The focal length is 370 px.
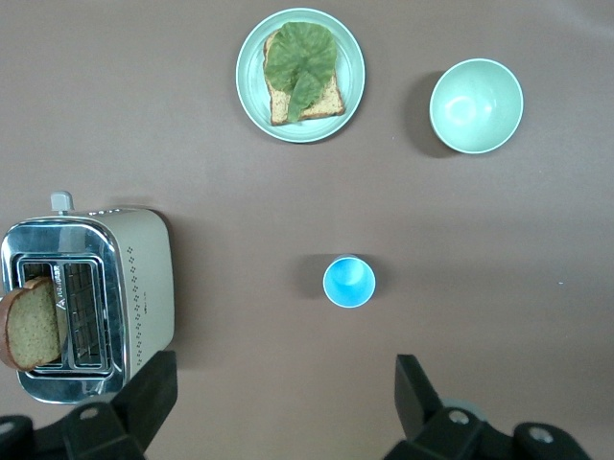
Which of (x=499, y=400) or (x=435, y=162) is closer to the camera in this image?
(x=435, y=162)

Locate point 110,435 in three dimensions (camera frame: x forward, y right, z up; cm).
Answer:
(9.2, -5.0, -5.0)

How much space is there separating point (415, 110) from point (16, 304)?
24.02 inches

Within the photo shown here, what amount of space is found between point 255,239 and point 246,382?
26.4cm

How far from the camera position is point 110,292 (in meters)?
0.466

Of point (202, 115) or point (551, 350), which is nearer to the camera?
point (202, 115)

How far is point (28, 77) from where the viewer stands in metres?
0.603

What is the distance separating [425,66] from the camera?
0.587 metres

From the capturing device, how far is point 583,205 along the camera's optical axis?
24.00 inches

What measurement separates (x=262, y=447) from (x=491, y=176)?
0.629 metres

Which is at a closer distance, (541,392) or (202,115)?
(202,115)

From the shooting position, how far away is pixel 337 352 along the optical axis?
656 millimetres

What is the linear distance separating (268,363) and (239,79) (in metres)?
0.482

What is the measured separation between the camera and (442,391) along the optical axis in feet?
2.168

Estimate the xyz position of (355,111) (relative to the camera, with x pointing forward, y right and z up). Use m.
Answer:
(0.599, 0.073, 0.198)

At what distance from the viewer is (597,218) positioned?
61.2 cm

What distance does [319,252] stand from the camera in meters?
0.632

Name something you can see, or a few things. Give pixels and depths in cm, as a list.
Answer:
- plain cup [348,282]: 62.0 cm
